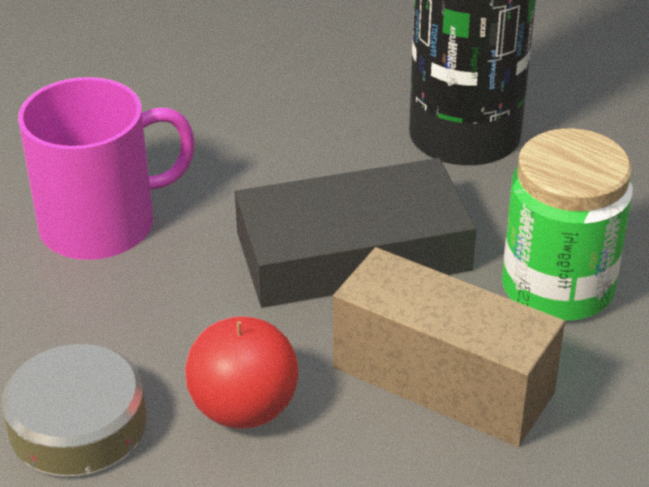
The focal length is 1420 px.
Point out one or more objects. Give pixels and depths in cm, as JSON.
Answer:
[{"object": "box", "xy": [446, 345], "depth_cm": 85.2}, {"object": "mug", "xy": [97, 178], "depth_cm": 96.0}]

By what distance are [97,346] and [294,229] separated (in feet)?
0.530

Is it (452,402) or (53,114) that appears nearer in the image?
(452,402)

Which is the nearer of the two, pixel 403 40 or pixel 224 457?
pixel 224 457

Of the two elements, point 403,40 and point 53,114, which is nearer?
point 53,114

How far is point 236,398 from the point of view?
84.4 centimetres

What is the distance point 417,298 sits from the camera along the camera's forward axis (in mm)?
878

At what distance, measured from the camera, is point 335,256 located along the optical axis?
952 millimetres

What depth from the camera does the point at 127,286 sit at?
98.4cm

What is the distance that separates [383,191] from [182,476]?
25.9cm

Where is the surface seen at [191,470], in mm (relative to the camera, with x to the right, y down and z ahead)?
(-80, 137, 859)

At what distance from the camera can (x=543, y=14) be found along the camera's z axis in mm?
1247

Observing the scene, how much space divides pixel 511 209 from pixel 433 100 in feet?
0.524

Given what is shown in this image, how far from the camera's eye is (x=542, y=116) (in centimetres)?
113.2

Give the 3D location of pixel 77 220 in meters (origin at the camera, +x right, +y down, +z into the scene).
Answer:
(-0.170, -0.016, 0.981)

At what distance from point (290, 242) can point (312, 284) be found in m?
0.033

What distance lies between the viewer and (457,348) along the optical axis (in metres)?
0.848

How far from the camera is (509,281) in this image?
0.959m
